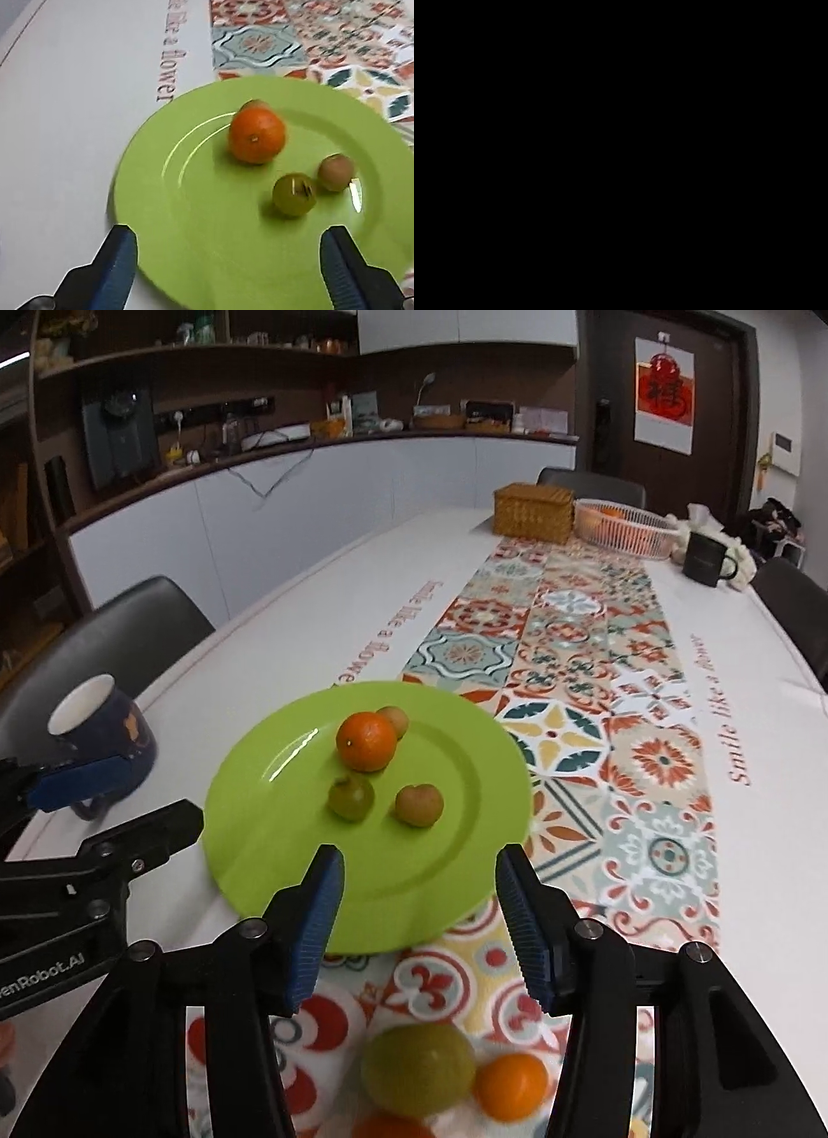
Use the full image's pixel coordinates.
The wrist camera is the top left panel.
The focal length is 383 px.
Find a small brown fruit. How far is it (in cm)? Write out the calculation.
Pixel: (335, 172)
Endpoints: (323, 189), (347, 156)
Size in the image = sqrt((347 - 323)^2 + (189 - 156)^2) = 41 px
Actual size: about 2.8 cm
Distance from the camera = focal length * actual size / size in the image = 383 * 2.8 / 41 = 26.2 cm
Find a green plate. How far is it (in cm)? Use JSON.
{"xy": [184, 248], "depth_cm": 22.6}
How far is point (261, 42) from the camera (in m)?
0.415
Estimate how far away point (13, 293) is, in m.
0.211
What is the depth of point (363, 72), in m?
0.374
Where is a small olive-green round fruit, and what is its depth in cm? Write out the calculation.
Pixel: (294, 194)
Endpoints: (288, 173), (297, 217)
Size in the image = sqrt((297 - 288)^2 + (217 - 173)^2) = 45 px
Actual size: about 3.0 cm
Distance from the camera = focal length * actual size / size in the image = 383 * 3.0 / 45 = 25.5 cm
